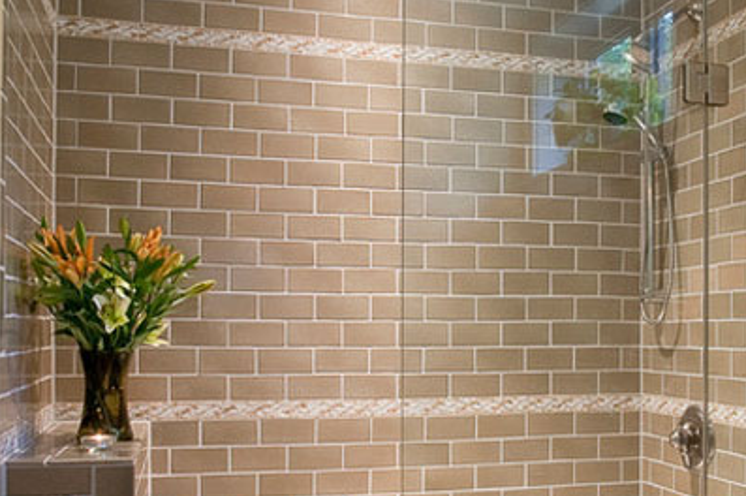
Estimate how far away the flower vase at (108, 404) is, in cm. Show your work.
Edge pixels: (102, 350), (100, 448)
True size ≈ 24.5 cm
Apparent size = √((102 - 100)² + (448 - 350)²) = 98 px
Focal length ≈ 980 px
Distance from the camera = focal length · true size / apparent size = 980 · 24.5 / 98 = 245.0 cm
